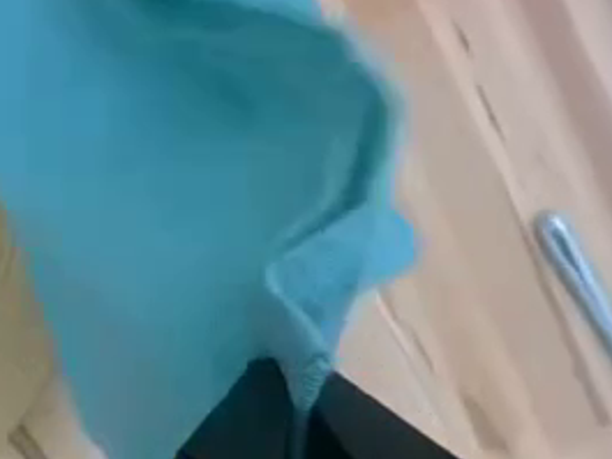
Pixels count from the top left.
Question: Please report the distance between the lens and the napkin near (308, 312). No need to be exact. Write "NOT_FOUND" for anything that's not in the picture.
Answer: About 4 in

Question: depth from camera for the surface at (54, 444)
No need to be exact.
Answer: About 13 in

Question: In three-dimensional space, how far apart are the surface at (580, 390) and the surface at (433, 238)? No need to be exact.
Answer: About 5 in

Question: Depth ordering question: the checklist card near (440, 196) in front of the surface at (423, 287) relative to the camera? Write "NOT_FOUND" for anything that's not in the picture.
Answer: NOT_FOUND

